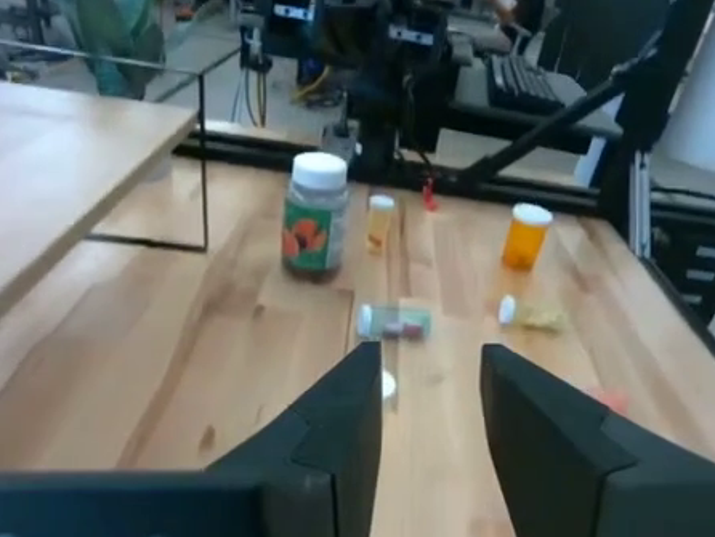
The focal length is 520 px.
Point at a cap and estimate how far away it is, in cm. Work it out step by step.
Pixel: (319, 167)
Opposite edges: (292, 170), (347, 170)
Span in pixels = 347 - 292 = 55 px
Real span ≈ 5.4 cm
Distance from the camera = focal length * real span / span in pixels = 520 * 5.4 / 55 = 51.1 cm
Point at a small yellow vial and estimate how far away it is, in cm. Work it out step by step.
Pixel: (379, 231)
Opposite edges: (377, 252), (383, 196)
Span in pixels = sqrt((383 - 377)^2 + (252 - 196)^2) = 56 px
Real span ≈ 6.6 cm
Distance from the camera = focal length * real span / span in pixels = 520 * 6.6 / 56 = 61.3 cm
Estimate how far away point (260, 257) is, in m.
0.563
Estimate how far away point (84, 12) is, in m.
0.541
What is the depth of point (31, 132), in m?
0.402
